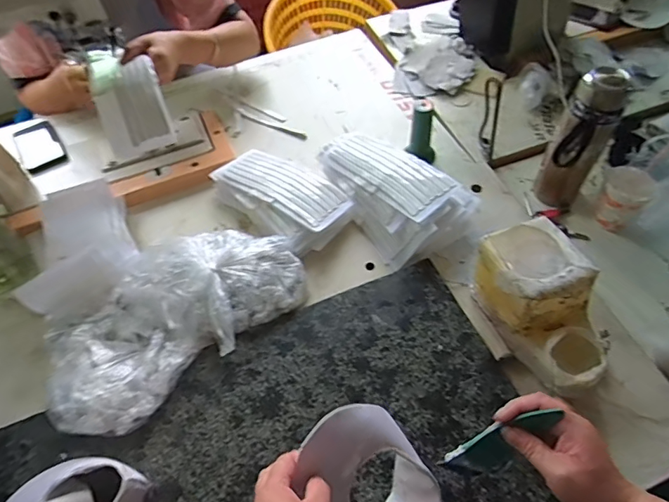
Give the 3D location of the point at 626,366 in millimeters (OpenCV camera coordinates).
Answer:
(394, 156, 630)

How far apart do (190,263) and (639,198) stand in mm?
675

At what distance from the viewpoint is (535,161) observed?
34.34 inches

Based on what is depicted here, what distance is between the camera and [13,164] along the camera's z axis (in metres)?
0.86

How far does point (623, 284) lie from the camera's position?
2.339ft

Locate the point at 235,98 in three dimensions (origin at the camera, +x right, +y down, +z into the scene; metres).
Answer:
(-0.212, -0.329, 1.016)

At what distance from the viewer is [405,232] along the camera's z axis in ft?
2.37

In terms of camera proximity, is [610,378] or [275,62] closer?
[610,378]

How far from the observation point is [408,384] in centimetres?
62.0

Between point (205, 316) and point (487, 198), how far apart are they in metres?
0.52

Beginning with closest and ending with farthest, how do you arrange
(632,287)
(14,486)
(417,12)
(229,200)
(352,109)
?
(14,486), (632,287), (229,200), (352,109), (417,12)

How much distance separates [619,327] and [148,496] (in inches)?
25.87

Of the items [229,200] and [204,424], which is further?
[229,200]

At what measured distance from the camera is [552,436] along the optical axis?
438 mm

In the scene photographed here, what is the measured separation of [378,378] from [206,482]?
0.802 ft

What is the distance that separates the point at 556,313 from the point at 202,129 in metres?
0.73

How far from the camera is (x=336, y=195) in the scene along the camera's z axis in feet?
2.57

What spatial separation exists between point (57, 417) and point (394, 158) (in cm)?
60.1

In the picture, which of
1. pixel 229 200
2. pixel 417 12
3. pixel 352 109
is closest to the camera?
pixel 229 200

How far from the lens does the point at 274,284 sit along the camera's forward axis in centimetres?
68.6

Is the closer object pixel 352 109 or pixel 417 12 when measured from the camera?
pixel 352 109

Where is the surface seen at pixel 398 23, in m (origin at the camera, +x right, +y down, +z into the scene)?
(0.155, -0.551, 1.141)

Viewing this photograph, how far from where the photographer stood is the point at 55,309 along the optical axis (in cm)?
66.0
